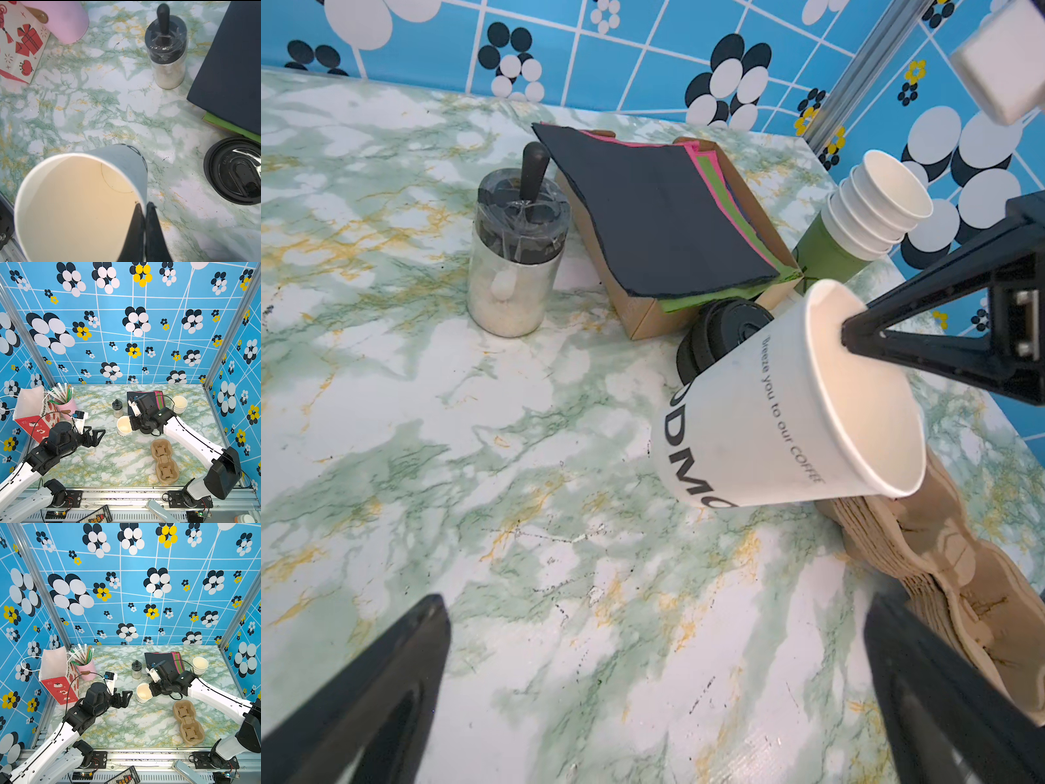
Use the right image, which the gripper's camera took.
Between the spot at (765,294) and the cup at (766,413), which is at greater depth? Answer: The spot at (765,294)
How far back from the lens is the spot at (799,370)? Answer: Roughly 16 centimetres
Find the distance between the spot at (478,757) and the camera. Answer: Roughly 25 centimetres
